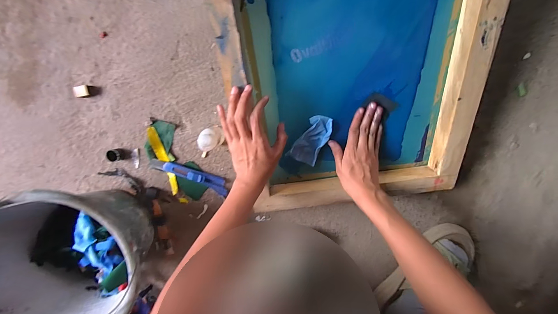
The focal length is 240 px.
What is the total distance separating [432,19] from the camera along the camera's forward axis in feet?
1.118

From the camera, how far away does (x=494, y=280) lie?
0.526 m

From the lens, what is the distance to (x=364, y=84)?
1.273 ft

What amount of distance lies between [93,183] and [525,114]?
858 millimetres

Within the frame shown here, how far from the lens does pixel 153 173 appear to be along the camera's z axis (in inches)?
19.01

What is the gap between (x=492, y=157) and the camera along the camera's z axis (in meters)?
0.473

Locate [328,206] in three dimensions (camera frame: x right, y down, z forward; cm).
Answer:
(10.1, 10.2, 49.4)

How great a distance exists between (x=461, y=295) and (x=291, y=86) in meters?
0.349

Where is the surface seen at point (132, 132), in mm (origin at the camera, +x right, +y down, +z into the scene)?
(-288, -47, 474)

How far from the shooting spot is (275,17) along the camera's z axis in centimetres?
33.6

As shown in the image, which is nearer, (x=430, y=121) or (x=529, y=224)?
(x=430, y=121)

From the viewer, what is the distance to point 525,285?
525mm

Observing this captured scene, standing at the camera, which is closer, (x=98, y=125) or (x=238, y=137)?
(x=238, y=137)

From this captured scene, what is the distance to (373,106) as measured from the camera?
0.399m

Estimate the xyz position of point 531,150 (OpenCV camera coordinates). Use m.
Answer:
(0.491, -0.013, 0.466)

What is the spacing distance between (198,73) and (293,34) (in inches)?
8.17

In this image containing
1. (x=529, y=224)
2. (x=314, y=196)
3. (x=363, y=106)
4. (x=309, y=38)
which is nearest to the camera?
(x=309, y=38)

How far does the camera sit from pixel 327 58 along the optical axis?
14.49 inches

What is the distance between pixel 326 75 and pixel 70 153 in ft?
1.702

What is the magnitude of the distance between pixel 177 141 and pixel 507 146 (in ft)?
2.108

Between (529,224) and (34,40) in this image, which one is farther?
(529,224)

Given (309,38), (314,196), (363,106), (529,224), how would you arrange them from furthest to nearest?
(529,224), (314,196), (363,106), (309,38)

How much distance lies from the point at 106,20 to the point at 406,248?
0.635 metres
